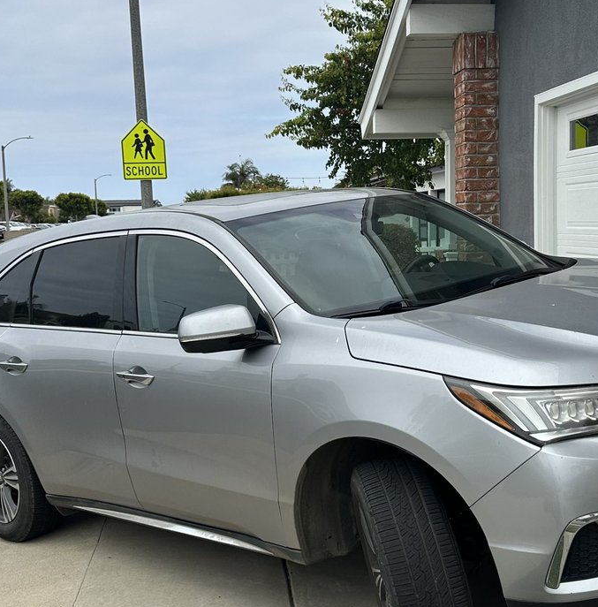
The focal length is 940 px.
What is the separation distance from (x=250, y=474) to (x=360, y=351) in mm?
749

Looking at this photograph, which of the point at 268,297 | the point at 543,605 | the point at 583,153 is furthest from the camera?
the point at 583,153

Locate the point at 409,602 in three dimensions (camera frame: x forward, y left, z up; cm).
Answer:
(312, -37, -98)

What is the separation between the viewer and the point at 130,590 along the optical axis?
442 centimetres

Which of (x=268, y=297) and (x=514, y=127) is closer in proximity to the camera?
(x=268, y=297)

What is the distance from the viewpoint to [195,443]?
12.7 ft

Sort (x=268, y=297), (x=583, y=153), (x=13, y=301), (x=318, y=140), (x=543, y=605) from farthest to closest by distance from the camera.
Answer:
1. (x=318, y=140)
2. (x=583, y=153)
3. (x=13, y=301)
4. (x=268, y=297)
5. (x=543, y=605)

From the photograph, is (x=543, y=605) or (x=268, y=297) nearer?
(x=543, y=605)

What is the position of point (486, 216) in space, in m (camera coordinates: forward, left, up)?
(9.83, -1.98, 0.92)

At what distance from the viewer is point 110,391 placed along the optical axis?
424cm

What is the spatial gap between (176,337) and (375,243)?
947mm

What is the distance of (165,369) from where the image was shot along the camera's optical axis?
3.99m

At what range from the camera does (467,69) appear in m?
9.54

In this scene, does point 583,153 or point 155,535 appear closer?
point 155,535

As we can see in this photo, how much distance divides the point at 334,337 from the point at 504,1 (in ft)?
22.4

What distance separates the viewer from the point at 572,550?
283 centimetres

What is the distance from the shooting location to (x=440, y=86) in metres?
12.2

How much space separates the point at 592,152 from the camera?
7.64 metres

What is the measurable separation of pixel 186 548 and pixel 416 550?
2.07 m

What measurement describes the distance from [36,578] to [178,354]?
1.54 m

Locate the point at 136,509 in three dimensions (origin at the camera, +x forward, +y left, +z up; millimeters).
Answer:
(4369, 736, -934)

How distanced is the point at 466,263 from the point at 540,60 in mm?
4781

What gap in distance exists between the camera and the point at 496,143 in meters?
9.75
